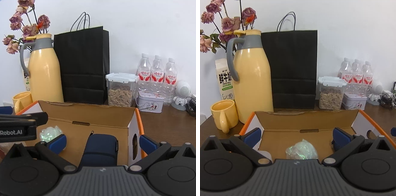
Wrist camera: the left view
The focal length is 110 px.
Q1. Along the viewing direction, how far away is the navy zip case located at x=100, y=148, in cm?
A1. The camera is 20.5 cm from the navy zip case located at x=100, y=148.

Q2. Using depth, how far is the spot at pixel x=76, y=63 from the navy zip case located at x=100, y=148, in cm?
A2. Around 37.3 cm.

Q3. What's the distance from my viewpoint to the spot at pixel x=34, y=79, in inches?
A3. 14.5 in.

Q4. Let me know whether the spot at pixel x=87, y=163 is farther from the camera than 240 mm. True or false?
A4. false

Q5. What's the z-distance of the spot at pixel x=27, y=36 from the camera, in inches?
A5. 14.5 in, roughly.

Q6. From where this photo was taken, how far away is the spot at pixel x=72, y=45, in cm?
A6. The spot at pixel x=72, y=45 sits about 44.6 cm away.

